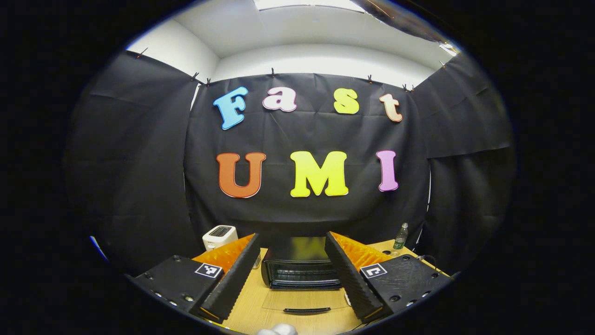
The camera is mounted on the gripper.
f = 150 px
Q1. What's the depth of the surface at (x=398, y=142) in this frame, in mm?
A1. 826mm

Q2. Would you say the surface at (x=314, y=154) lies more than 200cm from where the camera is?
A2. no

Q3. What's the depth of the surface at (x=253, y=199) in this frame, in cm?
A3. 80.7cm

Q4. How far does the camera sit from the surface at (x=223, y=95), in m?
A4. 0.892m

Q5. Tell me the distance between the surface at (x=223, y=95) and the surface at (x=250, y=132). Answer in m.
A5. 0.467m

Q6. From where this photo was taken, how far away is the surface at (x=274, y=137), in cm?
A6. 86.3cm

